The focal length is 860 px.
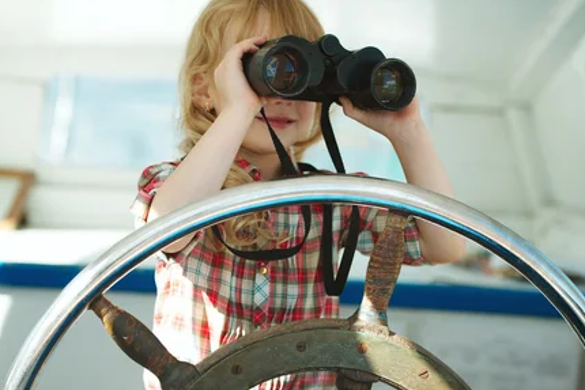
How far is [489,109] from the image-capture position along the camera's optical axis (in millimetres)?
4028

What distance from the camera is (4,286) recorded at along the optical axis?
2034mm

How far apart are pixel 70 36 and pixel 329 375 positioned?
9.09 feet

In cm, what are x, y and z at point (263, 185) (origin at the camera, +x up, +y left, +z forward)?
(1, 3, 74)

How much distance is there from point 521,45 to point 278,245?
2326mm

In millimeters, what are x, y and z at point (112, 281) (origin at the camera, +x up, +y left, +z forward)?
(-76, 157, 746)

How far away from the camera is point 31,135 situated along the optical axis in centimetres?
411

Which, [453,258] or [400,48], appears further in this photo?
[400,48]

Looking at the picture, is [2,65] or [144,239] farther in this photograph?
[2,65]

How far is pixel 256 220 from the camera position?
3.99ft

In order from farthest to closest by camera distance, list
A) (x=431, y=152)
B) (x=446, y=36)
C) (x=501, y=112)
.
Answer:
(x=501, y=112) → (x=446, y=36) → (x=431, y=152)

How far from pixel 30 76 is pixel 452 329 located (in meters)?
2.57

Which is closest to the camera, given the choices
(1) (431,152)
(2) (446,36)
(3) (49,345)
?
(3) (49,345)

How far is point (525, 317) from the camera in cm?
211

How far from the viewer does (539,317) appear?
2.12 metres

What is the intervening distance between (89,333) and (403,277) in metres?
0.89

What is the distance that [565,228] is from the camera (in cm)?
382

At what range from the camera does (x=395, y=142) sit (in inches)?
45.7

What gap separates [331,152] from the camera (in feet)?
3.32

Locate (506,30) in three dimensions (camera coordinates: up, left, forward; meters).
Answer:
(0.61, -0.79, 3.15)

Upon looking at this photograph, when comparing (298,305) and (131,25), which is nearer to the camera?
(298,305)

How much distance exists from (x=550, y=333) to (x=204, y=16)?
1.28 metres

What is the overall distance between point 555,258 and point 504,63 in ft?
2.75
